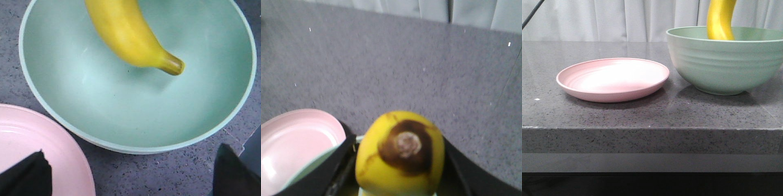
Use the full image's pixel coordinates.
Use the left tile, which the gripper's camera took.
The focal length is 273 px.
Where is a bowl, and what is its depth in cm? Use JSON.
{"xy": [140, 109], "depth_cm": 29.2}
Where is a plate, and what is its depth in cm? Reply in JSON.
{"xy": [12, 143], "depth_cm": 27.1}
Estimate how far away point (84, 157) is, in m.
0.256
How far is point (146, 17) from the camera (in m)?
0.314
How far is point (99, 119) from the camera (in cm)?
27.2
